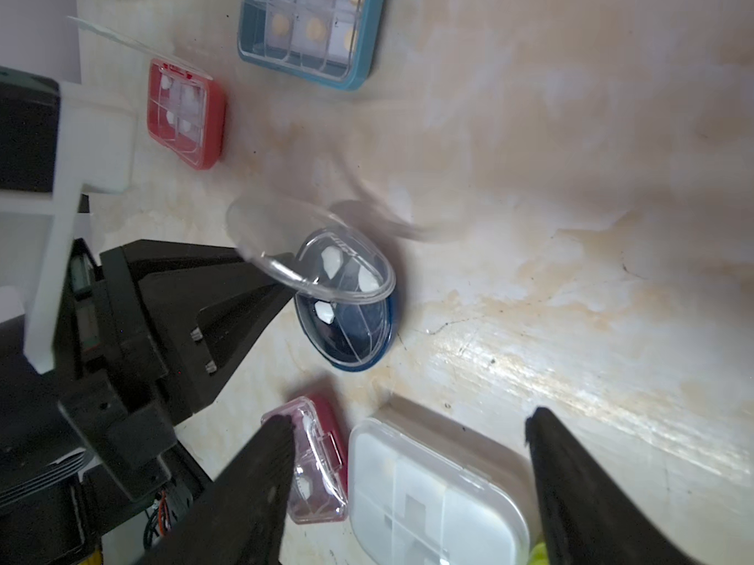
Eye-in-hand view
Input: how far forward must the claw go to be level with the blue six-cell box at (312, 13)
Tell me briefly.
Output: Around 18.7 centimetres forward.
Input: how far forward must the claw go to be level with the red box at (186, 120)
Tell me briefly.
Output: Around 25.8 centimetres forward.
Input: In gripper terms, how much left/right and up/down until the tool tip points at the blue six-cell box at (312, 13)? Answer in a sentence.
Output: 6.2 centimetres left and 9.6 centimetres up should do it.
